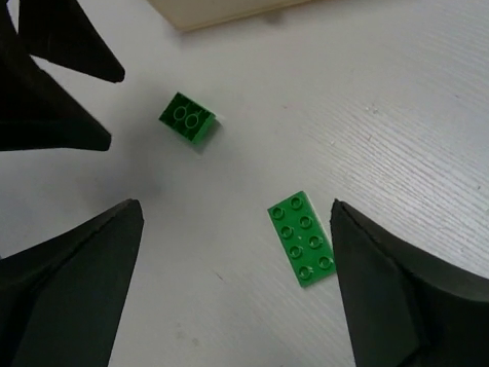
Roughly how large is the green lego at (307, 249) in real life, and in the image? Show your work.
Actual span ≈ 6.5 cm
Opposite edges: (285, 199), (321, 279)
Span in pixels = sqrt((321 - 285)^2 + (279 - 199)^2) = 88 px
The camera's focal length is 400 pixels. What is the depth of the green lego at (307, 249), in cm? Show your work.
Depth = focal length * actual span / span in pixels = 400 * 6.5 / 88 = 29.5 cm
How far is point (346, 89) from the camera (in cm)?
32.6
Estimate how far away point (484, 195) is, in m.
0.264
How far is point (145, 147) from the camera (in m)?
0.392
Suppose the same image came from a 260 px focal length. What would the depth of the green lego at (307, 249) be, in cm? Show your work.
Depth = focal length * actual span / span in pixels = 260 * 6.5 / 88 = 19.2 cm
